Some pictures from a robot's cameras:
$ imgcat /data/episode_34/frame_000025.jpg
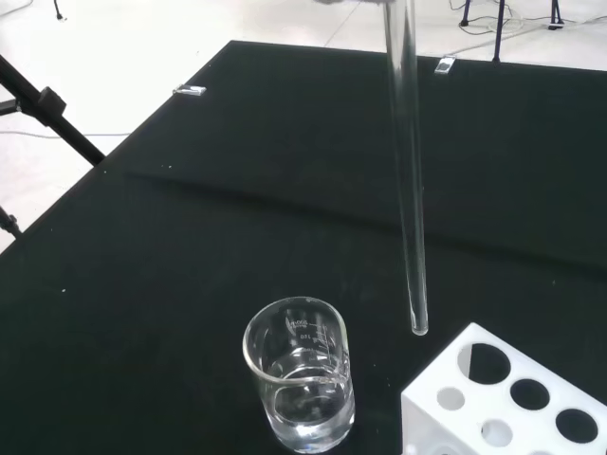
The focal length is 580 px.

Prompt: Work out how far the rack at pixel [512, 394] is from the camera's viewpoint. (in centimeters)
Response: 33.9 cm

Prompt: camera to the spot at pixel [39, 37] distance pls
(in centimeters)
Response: 286.7 cm

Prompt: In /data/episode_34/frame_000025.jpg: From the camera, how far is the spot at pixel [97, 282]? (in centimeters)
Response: 56.4 cm

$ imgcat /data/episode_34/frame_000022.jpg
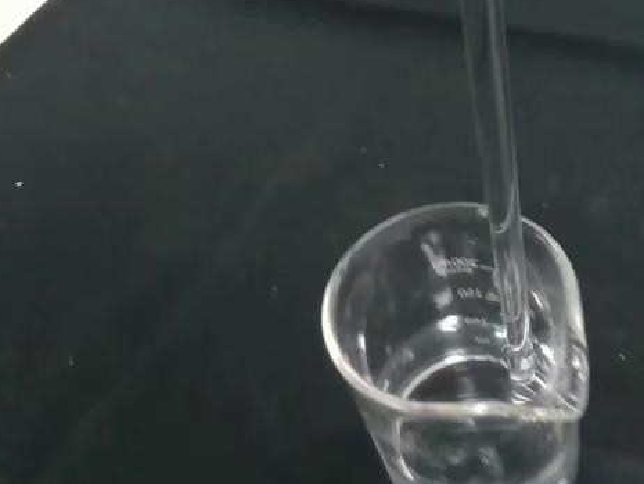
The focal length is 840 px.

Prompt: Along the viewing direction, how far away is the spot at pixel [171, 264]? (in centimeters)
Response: 38.4 cm

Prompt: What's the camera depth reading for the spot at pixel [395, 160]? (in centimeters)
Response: 38.9 cm

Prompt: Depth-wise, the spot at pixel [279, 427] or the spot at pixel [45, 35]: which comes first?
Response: the spot at pixel [279, 427]

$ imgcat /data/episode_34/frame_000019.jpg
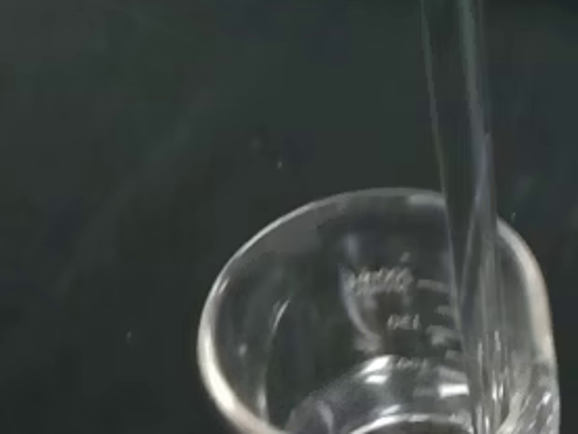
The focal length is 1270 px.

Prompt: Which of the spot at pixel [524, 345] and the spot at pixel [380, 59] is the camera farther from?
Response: the spot at pixel [380, 59]

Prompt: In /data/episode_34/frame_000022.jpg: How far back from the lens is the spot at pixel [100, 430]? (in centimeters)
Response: 34.1 cm

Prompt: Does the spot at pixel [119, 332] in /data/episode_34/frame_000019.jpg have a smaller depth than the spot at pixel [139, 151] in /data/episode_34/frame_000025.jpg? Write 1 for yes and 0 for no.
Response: 1

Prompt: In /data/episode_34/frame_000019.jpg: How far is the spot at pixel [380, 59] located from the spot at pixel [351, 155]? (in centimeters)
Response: 4.4 cm

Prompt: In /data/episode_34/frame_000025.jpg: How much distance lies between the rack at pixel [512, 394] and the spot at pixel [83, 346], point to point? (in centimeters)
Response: 35.8 cm

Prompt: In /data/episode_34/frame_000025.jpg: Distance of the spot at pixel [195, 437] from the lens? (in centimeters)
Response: 43.5 cm

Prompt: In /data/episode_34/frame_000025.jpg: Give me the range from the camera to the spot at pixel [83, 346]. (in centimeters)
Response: 51.0 cm

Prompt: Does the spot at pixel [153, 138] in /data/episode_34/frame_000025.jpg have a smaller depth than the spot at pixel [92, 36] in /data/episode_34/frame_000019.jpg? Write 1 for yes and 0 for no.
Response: 0

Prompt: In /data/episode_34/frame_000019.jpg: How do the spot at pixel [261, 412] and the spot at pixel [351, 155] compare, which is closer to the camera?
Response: the spot at pixel [261, 412]

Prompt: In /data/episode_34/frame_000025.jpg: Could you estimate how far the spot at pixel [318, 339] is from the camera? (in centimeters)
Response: 41.5 cm

